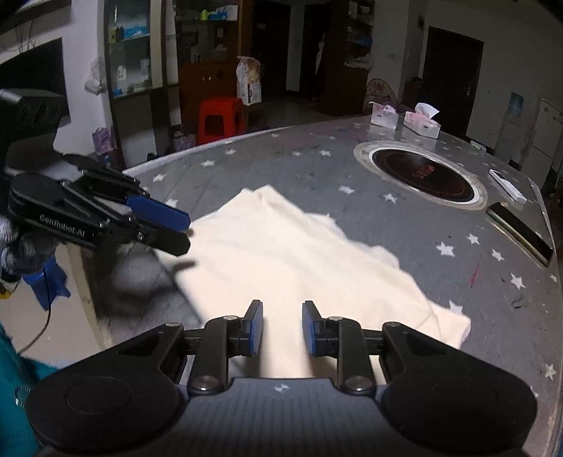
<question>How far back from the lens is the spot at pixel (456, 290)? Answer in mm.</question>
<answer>About 234 millimeters from the camera.</answer>
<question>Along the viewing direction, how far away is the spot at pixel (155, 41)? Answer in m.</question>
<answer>Somewhere near 1.154 meters.</answer>
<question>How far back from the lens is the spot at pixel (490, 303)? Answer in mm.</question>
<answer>218 millimeters from the camera.</answer>
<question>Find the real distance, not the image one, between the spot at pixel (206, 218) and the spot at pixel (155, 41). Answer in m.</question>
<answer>1.704 meters or so.</answer>
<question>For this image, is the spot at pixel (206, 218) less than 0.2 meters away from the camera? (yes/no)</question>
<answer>no</answer>
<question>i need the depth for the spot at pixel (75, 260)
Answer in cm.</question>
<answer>The depth is 23.9 centimeters.</answer>
